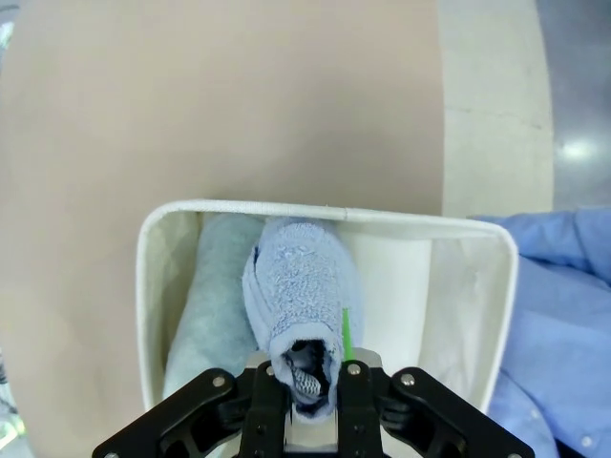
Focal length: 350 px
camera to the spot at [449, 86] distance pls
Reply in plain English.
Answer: Roughly 1223 millimeters from the viewpoint.
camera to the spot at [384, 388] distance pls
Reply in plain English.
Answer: Roughly 100 millimeters from the viewpoint.
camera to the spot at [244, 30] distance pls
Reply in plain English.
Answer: Roughly 339 millimeters from the viewpoint.
